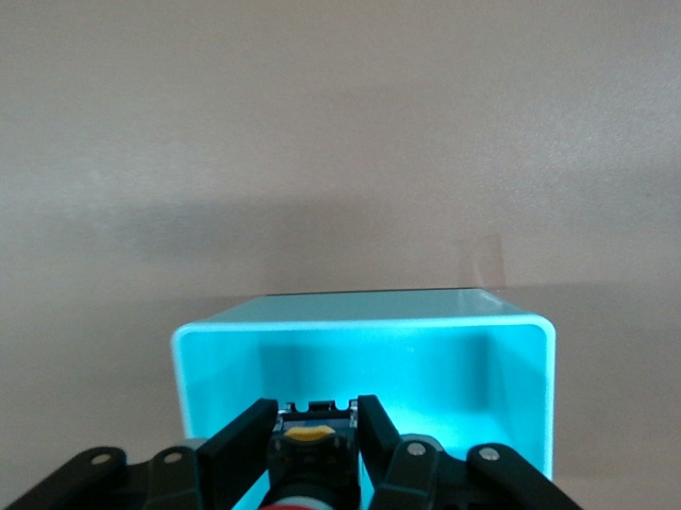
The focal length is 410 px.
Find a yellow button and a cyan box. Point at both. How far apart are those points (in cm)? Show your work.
Yellow button: pixel (296, 432), depth ≈ 12.0 cm
Cyan box: pixel (458, 363), depth ≈ 22.8 cm
Difference across the image ≈ 7.7 cm
Depth difference = 22.8 - 12.0 = 10.8 cm
Total distance = √(difference across the image² + depth difference²) = √(7.7² + 10.8²) = 13.3 cm
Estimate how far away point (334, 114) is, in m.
0.212
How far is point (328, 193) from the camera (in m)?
0.219
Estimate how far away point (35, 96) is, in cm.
22.7
